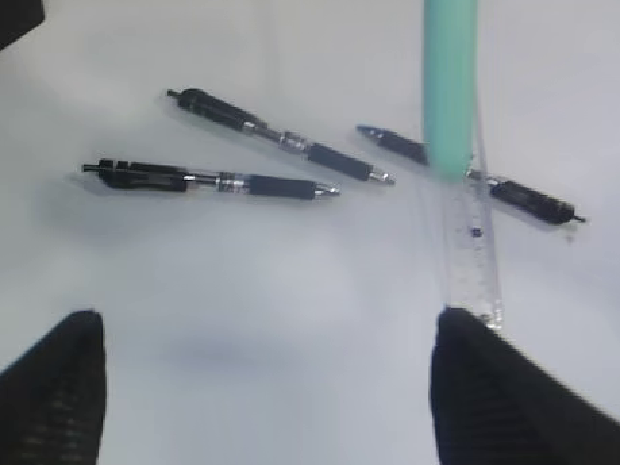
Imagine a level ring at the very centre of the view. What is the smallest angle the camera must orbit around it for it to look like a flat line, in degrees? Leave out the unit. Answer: 62
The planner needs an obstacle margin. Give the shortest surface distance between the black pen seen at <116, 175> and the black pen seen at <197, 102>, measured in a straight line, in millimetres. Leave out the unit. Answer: 14
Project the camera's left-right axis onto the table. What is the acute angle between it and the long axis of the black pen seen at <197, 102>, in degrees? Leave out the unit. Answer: 19
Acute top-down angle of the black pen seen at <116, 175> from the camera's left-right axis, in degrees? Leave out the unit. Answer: 1
